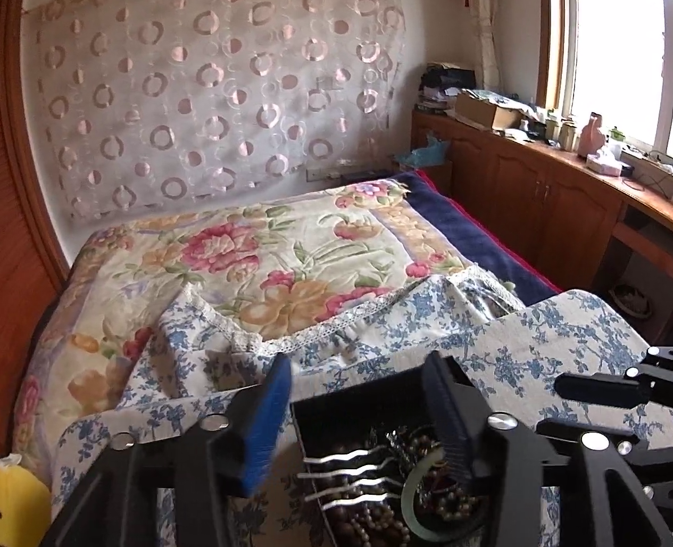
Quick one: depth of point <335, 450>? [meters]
~0.221m
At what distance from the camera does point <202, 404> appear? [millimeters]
~266mm
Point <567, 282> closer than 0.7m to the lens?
no
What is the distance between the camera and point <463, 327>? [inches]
~24.2in
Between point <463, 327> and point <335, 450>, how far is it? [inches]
~18.5in
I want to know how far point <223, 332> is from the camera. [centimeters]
~68.8cm
